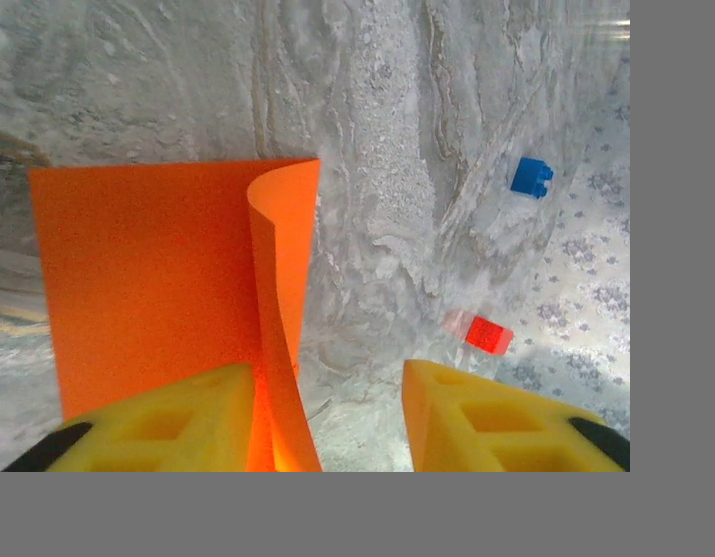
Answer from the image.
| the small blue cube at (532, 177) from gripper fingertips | 0.33 metres |
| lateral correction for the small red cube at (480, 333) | right |
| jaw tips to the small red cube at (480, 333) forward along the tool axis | 0.25 metres |
